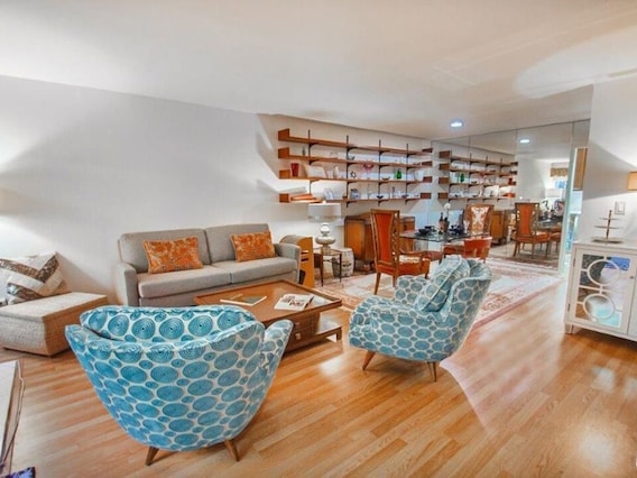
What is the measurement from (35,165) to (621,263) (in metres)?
5.55

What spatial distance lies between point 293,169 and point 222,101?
1300mm

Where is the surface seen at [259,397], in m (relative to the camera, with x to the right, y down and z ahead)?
(-0.30, 0.81, 1.64)

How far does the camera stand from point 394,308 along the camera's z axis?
2.24 metres

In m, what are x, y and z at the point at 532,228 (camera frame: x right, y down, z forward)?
(3.84, -0.19, 5.53)

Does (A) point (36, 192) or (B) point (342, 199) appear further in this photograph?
(B) point (342, 199)

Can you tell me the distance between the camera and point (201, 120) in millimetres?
4153

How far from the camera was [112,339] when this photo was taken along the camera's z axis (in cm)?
140

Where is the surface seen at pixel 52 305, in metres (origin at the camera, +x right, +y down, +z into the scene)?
(-2.31, 0.58, 2.86)

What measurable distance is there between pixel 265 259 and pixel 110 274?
5.73ft

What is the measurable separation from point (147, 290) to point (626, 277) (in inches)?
170

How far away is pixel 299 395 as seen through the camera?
7.02 feet

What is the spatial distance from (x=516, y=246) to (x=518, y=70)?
4.09 metres

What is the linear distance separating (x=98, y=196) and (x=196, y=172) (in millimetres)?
1110

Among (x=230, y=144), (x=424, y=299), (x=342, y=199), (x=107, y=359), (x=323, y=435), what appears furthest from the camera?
(x=342, y=199)

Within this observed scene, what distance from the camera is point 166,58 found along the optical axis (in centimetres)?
267

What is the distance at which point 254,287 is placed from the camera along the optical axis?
130 inches

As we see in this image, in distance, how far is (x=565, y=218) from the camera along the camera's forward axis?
4819mm

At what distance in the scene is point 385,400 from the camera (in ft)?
6.75

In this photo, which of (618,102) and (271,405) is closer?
(271,405)

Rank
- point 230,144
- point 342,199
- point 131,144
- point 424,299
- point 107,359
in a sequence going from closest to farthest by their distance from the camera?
point 107,359 < point 424,299 < point 131,144 < point 230,144 < point 342,199

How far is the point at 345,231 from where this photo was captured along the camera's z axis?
563 cm
